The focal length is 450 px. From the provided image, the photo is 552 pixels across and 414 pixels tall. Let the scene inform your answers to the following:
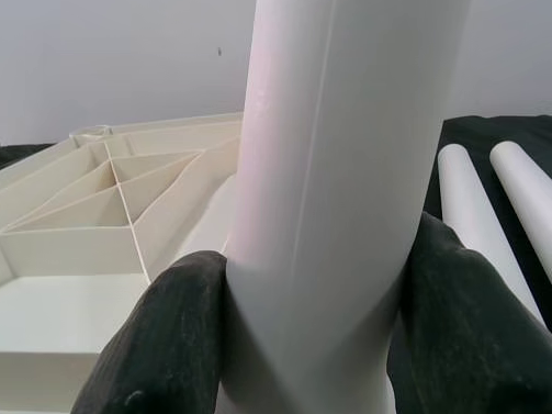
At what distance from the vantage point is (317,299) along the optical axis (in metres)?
0.074

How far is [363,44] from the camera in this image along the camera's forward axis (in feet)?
0.217

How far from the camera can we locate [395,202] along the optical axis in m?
0.072

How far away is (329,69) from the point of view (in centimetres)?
6.7

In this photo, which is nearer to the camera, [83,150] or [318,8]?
[318,8]

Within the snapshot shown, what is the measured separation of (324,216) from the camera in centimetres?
7.1

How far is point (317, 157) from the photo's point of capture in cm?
7.0

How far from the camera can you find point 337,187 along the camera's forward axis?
0.070m

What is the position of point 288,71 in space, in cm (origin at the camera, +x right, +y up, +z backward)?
(0.2, 2.1, -7.0)

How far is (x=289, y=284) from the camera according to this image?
0.075 metres

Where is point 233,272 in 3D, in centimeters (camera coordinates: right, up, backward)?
(-0.8, -1.2, -8.1)

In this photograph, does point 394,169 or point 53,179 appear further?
point 53,179

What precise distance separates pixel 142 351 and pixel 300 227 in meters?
0.030

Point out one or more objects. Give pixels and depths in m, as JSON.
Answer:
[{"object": "leg", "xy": [347, 179], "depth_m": 0.070}]

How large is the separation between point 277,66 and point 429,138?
27 mm

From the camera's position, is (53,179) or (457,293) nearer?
(457,293)

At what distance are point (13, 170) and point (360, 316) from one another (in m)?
0.375
